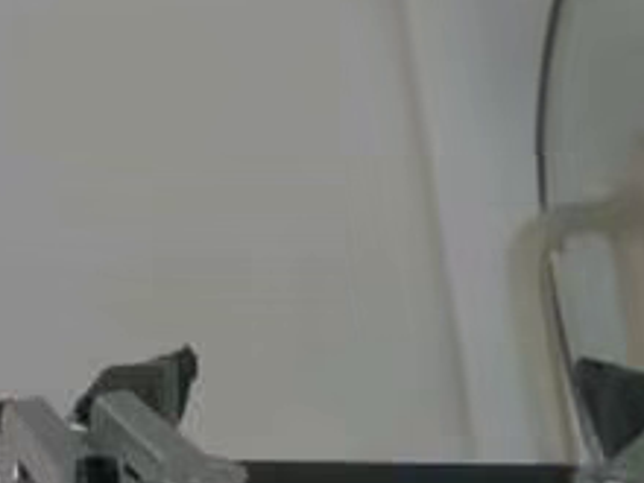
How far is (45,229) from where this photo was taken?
570mm

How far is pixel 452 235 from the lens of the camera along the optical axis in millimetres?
570

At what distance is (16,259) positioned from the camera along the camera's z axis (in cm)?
57.0

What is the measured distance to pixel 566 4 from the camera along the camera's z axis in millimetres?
354

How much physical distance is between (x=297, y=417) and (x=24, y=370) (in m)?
0.163

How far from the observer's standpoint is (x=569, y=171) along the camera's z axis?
389 mm

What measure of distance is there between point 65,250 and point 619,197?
0.342 m

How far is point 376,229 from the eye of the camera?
59.2cm

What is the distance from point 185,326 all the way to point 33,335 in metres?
0.088

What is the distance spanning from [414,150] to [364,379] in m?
0.143

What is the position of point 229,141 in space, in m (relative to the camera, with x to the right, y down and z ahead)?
(-0.055, -0.060, 0.577)

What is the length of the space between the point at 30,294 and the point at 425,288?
235 mm

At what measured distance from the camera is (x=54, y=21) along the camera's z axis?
558 mm

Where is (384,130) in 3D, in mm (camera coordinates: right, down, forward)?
(39, -68, 585)

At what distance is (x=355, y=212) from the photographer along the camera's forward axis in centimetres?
58.9

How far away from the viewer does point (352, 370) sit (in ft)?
1.966

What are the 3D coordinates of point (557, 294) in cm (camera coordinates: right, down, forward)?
(10.4, 2.3, 42.6)

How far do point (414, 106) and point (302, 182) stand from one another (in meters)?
0.082
